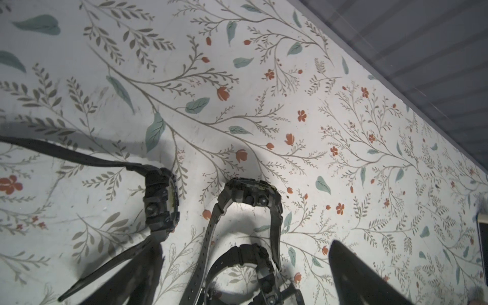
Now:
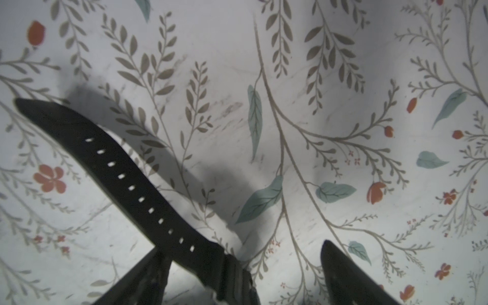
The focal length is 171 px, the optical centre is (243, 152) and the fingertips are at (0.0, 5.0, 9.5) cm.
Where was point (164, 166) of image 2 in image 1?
[80, 141]
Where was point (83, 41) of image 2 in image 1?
out of view
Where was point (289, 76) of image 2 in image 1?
[126, 61]
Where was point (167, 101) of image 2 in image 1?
[61, 106]
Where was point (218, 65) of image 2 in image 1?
[81, 75]
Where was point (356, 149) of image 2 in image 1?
[193, 77]
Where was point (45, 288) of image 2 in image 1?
[40, 258]
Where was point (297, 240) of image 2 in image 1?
[194, 143]
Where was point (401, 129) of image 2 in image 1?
[212, 55]
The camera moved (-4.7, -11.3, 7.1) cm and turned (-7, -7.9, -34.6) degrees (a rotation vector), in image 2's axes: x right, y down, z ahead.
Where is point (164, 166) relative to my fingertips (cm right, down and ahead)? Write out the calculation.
In image 1: (80, 141)
Lens distortion: small
With the camera's turn undone = (80, 141) rotated by (7, 7.9, 34.6) degrees = (150, 44)
Parallax in y = 44 − 166 = -122 px
Pixels from centre = 44 − 152 = -108 px
Depth = (focal length × move down − pixels from centre × move ahead) / parallax = (171 × (-11.3) − (-108) × 7.1) / (-122) = (-1932.3 − (-766.8)) / (-122) = -1165.5 / (-122) = 9.6 cm
Right of the camera = (x − centre x) × depth / focal length = (164 − 243) × 9.6 / 171 = -4.4 cm
Down from the camera = (y − centre y) × depth / focal length = (166 − 152) × 9.6 / 171 = 0.8 cm
Offset = (right, down, depth) − fingertips = (-4.4, 0.8, 9.6) − (0.0, 5.0, 9.5) = (-4.4, -4.2, 0.1) cm
Between the fingers? no
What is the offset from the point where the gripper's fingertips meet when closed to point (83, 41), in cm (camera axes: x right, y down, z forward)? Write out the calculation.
In image 1: out of view, so can't triangulate
Depth ≈ 8.1 cm
Right of the camera ≈ -7.6 cm
Down from the camera ≈ -4.9 cm
Offset = (right, down, depth) − fingertips = (-7.6, -4.9, 8.1) − (0.0, 5.0, 9.5) = (-7.6, -9.9, -1.4) cm
Between the fingers? no
